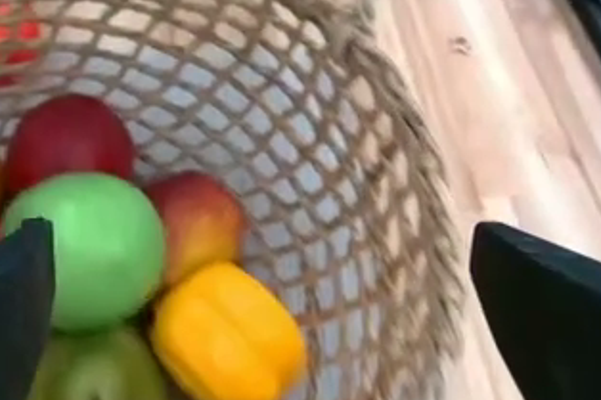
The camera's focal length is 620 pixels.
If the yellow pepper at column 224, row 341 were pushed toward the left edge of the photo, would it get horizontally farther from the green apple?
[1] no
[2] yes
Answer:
1
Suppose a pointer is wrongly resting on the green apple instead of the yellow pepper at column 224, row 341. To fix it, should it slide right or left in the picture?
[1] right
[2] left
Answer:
1
